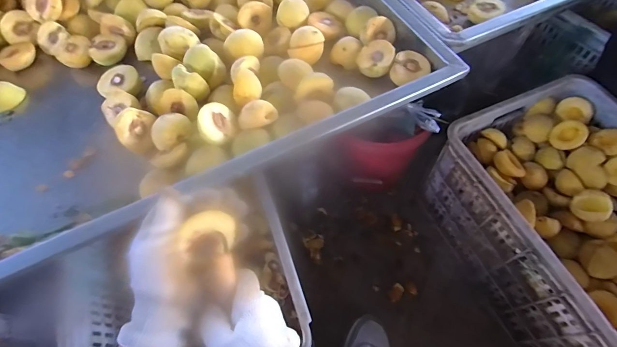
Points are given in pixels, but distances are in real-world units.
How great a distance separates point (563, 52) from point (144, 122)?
36.22 inches

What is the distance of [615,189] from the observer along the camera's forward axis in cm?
66.2

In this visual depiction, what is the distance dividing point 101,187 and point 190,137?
0.483ft

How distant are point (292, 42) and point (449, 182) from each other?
44.8cm

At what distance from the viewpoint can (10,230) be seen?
0.460 m

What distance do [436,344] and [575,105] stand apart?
59.0 centimetres

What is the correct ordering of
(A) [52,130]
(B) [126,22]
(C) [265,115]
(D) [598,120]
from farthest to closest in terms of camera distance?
(D) [598,120], (B) [126,22], (A) [52,130], (C) [265,115]

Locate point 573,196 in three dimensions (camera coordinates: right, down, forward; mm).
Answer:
(513, 45, 656)

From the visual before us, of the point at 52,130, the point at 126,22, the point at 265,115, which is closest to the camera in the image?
the point at 265,115

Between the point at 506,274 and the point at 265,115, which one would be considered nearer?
the point at 265,115

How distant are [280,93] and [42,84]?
470 millimetres

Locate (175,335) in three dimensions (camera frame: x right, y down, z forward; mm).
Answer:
(-112, 137, 286)

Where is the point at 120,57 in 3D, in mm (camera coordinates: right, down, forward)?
(-337, -209, 608)

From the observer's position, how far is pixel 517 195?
685 mm

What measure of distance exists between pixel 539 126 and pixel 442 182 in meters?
0.225

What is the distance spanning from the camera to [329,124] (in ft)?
1.627

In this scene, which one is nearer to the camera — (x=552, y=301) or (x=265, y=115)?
(x=265, y=115)

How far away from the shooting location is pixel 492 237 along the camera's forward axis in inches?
26.06

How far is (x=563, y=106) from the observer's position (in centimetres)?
73.9

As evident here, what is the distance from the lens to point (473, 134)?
2.358 feet

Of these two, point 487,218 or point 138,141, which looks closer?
point 138,141

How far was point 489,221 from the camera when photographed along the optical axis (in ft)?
2.146

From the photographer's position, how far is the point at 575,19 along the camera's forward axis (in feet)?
2.568
